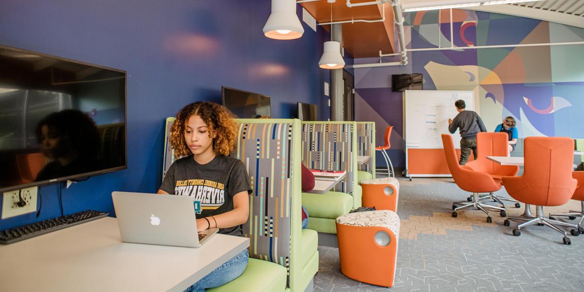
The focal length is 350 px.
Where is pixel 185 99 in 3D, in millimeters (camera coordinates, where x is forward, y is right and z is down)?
(2760, -844, -371)

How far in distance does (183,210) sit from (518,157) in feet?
14.5

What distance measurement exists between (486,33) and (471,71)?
0.97m

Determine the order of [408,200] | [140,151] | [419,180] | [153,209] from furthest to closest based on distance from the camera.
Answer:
[419,180] > [408,200] > [140,151] > [153,209]

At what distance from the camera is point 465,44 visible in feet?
28.1

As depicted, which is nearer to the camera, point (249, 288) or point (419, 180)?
point (249, 288)

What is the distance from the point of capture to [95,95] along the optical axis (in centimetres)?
177

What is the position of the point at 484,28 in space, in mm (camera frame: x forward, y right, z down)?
(8523, 4710, -2869)

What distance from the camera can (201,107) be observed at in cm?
180

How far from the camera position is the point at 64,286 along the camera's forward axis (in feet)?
3.08

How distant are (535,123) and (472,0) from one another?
16.1 ft

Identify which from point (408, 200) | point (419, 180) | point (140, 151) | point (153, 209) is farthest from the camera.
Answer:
point (419, 180)

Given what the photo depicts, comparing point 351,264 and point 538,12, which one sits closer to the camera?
point 351,264

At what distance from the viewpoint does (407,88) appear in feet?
28.9

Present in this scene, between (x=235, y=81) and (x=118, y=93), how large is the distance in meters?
1.68

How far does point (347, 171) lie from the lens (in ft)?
11.6

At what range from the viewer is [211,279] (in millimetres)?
1418

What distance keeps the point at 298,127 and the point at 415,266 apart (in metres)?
1.78

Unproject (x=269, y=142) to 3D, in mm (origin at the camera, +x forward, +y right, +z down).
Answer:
(1821, -116, -17)

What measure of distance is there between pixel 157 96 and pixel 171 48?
0.40 m

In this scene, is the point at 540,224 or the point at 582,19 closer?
the point at 540,224

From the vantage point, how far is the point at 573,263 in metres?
2.90

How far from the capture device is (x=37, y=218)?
1.63 m
